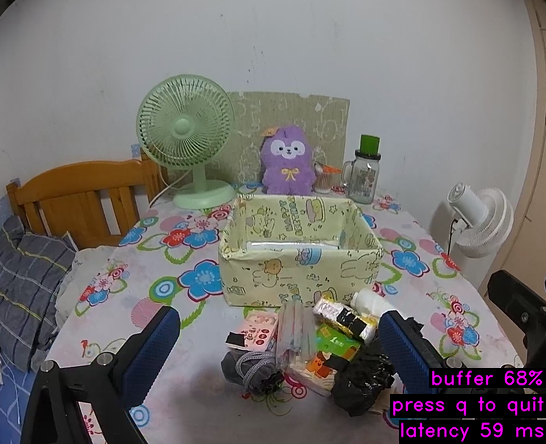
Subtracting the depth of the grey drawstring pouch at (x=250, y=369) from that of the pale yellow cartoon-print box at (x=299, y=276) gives 87 millimetres.
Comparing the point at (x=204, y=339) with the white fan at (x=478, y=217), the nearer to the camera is the point at (x=204, y=339).
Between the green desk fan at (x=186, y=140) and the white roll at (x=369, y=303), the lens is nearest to the white roll.
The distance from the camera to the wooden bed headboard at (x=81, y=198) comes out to 696 millimetres.
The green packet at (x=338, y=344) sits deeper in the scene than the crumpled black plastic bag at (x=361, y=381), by 58 millimetres.
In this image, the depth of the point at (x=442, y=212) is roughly 829 millimetres.
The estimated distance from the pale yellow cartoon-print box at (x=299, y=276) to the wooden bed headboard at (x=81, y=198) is 884 millimetres.
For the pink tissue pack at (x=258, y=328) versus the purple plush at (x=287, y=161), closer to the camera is the pink tissue pack.
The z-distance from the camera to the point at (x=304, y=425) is 168 millimetres.
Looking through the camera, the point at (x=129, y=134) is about 644 millimetres away.
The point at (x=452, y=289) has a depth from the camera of 331 millimetres.
